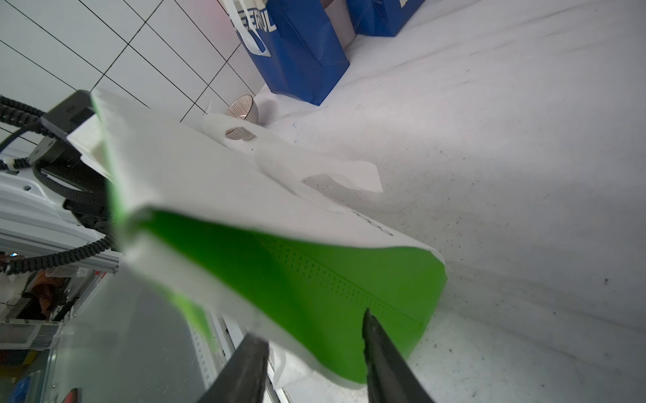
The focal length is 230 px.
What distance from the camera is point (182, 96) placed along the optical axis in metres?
0.611

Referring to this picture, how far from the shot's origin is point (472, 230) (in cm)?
24.2

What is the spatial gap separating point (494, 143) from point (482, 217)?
0.298ft

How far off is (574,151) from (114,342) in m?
0.823

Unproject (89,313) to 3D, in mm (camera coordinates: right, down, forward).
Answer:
(-616, 287, 616)

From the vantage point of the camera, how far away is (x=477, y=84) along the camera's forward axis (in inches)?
12.35

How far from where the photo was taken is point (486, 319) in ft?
0.678

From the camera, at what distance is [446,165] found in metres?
0.287

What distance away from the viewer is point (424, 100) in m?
0.348

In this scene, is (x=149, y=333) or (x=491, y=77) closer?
(x=491, y=77)

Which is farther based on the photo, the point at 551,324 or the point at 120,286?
the point at 120,286

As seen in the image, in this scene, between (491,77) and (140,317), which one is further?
(140,317)

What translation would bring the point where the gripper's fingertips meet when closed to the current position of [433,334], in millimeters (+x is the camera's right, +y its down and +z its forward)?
(117, 72, 126)

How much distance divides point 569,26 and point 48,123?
52.4cm

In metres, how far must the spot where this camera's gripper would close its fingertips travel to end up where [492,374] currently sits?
0.197

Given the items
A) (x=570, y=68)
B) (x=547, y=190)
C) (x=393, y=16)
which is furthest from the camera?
(x=393, y=16)

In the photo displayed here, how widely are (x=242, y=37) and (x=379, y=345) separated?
0.542m

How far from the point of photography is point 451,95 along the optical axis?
1.072 ft

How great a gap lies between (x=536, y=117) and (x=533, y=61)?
0.280 feet

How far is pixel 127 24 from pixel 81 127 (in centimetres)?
56.7

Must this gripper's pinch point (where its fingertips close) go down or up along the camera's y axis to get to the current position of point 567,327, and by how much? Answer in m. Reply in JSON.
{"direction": "down", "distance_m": 0.043}

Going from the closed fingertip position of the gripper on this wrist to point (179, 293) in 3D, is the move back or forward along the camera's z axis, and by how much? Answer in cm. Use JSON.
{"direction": "back", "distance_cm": 4.1}

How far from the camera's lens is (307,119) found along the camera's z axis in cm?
48.0

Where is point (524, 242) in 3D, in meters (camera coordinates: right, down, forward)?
(0.202, 0.037, 0.216)

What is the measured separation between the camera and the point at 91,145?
0.124 meters

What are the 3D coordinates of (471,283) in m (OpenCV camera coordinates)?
(0.156, 0.076, 0.223)

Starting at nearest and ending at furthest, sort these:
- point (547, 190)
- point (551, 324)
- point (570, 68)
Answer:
point (551, 324) → point (547, 190) → point (570, 68)
